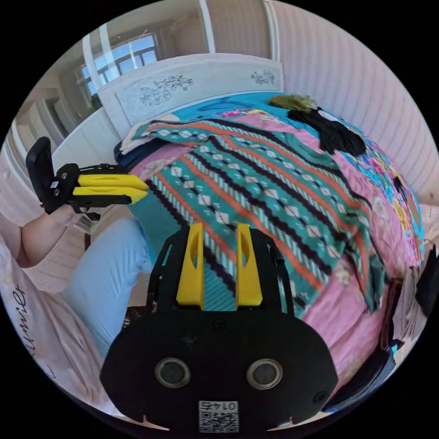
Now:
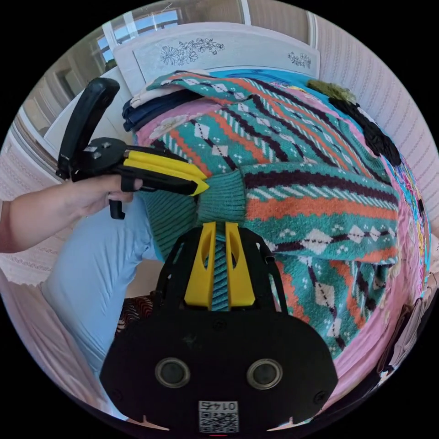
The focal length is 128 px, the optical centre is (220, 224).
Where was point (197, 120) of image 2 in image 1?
[172, 164]
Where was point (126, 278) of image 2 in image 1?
[130, 282]
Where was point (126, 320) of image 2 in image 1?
[132, 319]
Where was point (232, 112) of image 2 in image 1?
[196, 154]
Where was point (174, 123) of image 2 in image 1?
[156, 167]
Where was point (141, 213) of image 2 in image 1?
[139, 235]
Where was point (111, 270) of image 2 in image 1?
[120, 274]
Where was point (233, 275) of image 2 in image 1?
moved
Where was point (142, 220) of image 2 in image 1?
[140, 239]
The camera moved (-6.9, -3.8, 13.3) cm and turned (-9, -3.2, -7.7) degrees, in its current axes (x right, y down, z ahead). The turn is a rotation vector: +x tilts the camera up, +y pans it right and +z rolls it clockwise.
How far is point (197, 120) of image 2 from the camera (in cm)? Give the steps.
Match in image 1: (172, 164)
Lens distortion: too large to triangulate
Depth by eye ≈ 26.2 cm
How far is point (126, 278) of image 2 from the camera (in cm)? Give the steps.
Match in image 1: (130, 282)
Lens distortion: too large to triangulate
Depth by eye ≈ 25.6 cm
